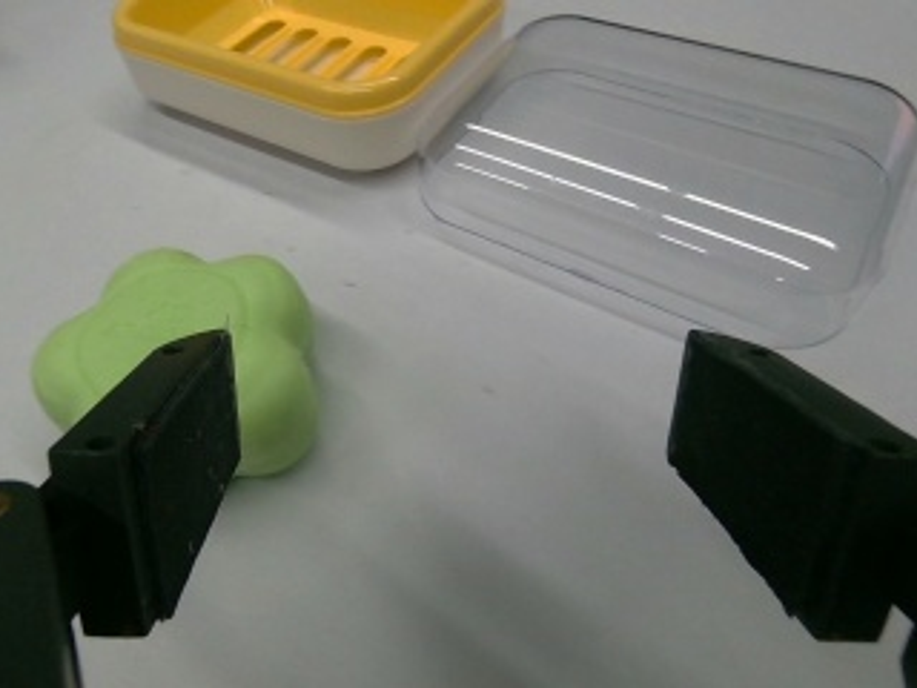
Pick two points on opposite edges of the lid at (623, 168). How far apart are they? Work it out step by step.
True size ≈ 13.7 cm
Edges: (447, 128), (886, 229)
Apparent size = sqrt((886 - 447)^2 + (229 - 128)^2) = 450 px
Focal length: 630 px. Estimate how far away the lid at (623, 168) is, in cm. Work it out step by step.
Distance = focal length * true size / apparent size = 630 * 13.7 / 450 = 19.2 cm
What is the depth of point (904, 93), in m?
0.215
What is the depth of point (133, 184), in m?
0.224
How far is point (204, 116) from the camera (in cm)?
22.6
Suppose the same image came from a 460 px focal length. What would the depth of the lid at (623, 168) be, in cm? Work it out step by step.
Distance = focal length * true size / apparent size = 460 * 13.7 / 450 = 14.0 cm
